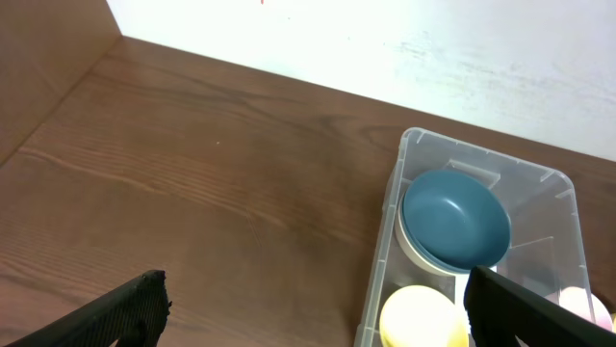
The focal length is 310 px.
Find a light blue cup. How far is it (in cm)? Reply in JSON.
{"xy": [454, 222], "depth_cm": 52.8}
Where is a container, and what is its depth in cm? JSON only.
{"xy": [542, 264], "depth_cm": 47.8}
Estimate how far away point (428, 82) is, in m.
0.642
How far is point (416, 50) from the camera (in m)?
0.590
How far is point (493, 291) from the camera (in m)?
0.076
